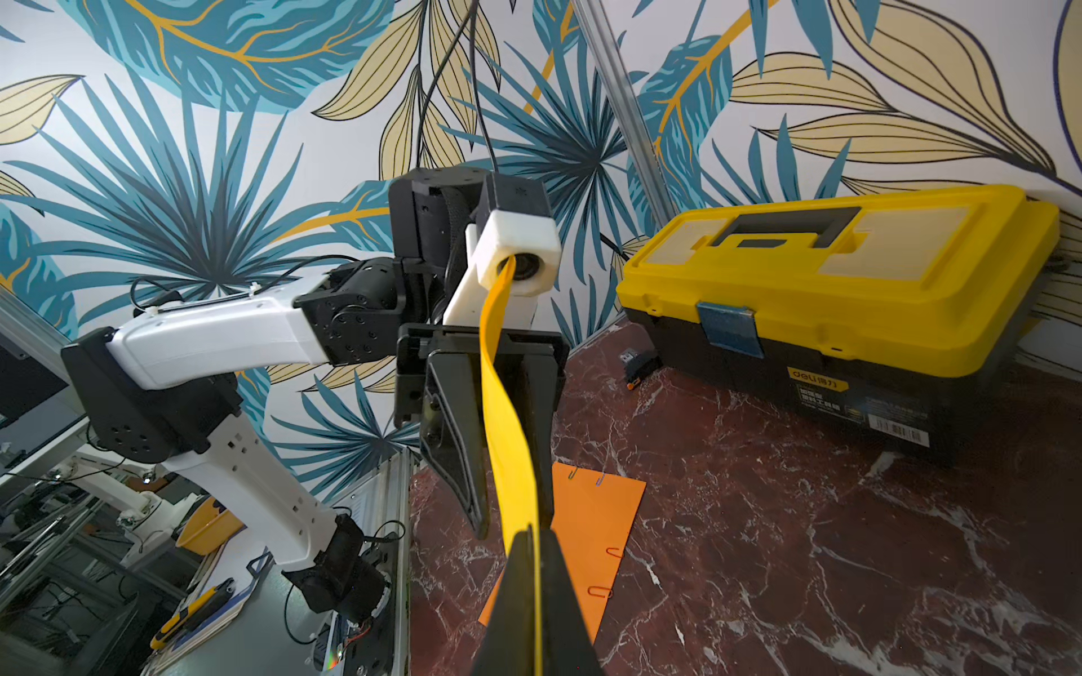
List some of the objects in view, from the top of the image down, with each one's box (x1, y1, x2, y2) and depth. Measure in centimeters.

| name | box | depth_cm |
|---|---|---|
| yellow black toolbox | [618, 186, 1059, 464] | 27.8 |
| orange folder | [479, 462, 646, 641] | 48.3 |
| yellow utility knife | [150, 577, 234, 651] | 72.7 |

